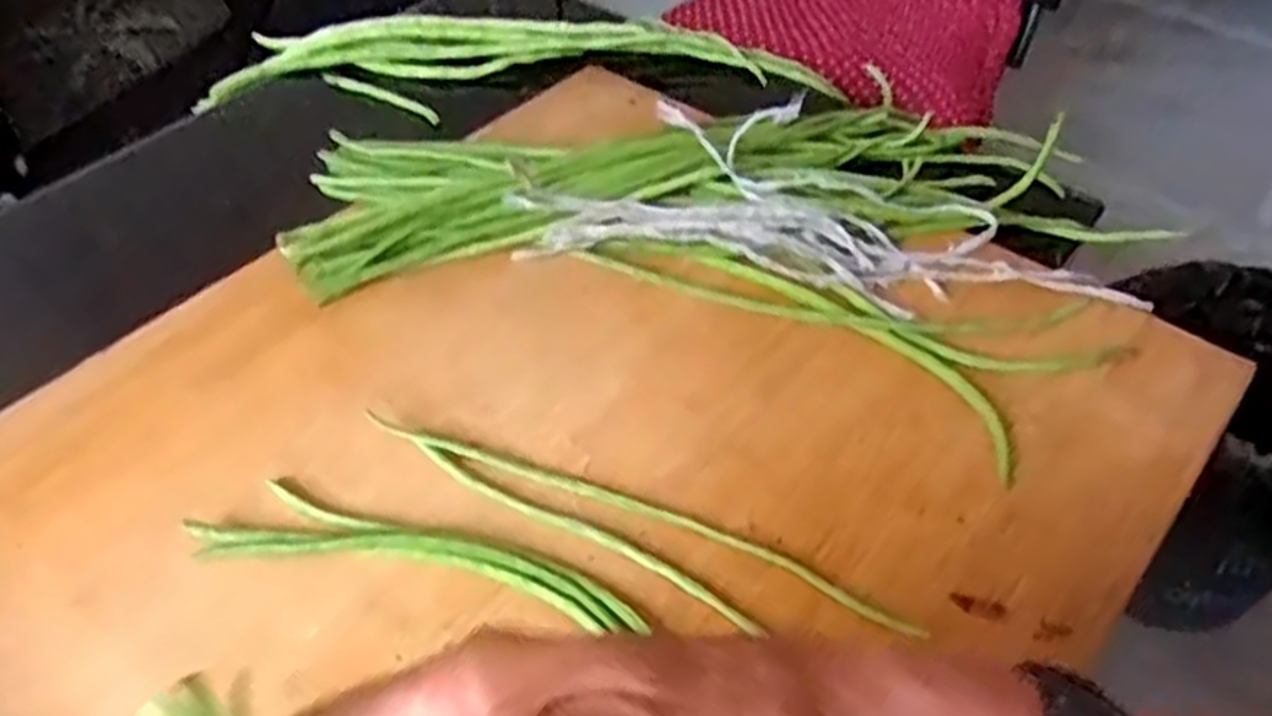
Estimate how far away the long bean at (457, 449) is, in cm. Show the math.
Opposite edges: (366, 414), (924, 635)
True span ≈ 29.0 cm
Apparent span = √((924 - 366)² + (635 - 414)²) = 600 px
Focal length ≈ 970 px
Distance from the camera = focal length · true span / apparent span = 970 · 29.0 / 600 = 46.9 cm
